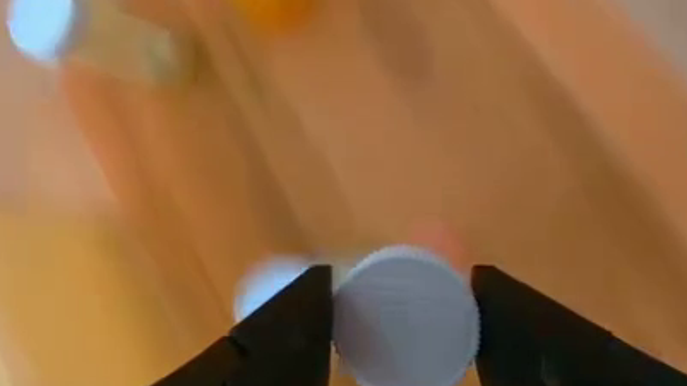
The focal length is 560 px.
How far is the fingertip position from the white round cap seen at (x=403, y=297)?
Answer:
Roughly 0.018 metres.
